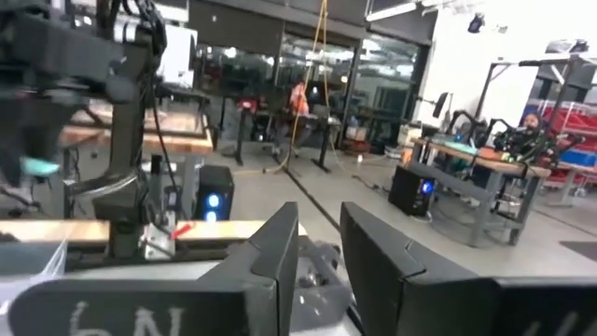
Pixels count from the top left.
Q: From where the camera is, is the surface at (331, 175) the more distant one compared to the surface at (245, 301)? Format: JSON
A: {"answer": true}
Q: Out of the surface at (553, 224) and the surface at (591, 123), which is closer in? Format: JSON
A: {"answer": "surface at (553, 224)"}
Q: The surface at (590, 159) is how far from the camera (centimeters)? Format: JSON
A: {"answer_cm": 435}
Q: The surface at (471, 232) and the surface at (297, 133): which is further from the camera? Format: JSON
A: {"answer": "surface at (297, 133)"}
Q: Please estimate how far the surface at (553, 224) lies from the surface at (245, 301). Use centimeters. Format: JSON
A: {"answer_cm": 505}
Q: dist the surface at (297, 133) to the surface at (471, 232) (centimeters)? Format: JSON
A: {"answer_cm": 256}
